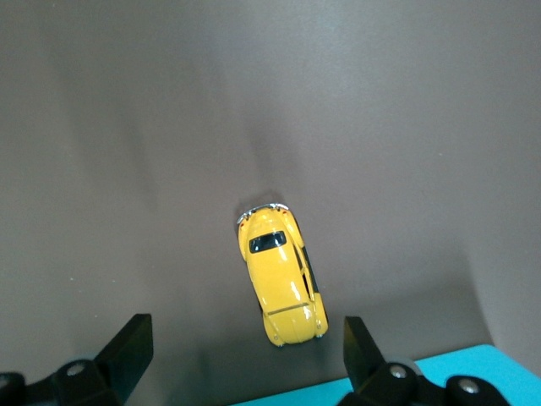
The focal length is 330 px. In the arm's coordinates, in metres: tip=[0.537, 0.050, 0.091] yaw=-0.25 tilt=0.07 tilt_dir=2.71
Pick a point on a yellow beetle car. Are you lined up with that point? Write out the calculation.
Yellow beetle car: at (271, 244)
Where the gripper would land: (262, 280)
Error right in the image ≈ 0.006 m
Error up in the image ≈ 0.024 m
Image right, in the arm's axes = (cos(yaw), sin(yaw)) = (cos(-0.25), sin(-0.25)) = (0.969, -0.247)
Image up, in the arm's axes = (-sin(yaw), cos(yaw)) = (0.247, 0.969)
Move = error right × image right + error up × image up = 0.006 × (0.969, -0.247) + 0.024 × (0.247, 0.969) = (0.012, 0.022) m
Target = tip + move = (0.537, 0.050) + (0.012, 0.022) = (0.549, 0.072) m
Length of the move = √(0.012² + 0.022²) = 0.025 m
Lined up (within 0.02 m)? 0.025 ≥ 0.02, so no
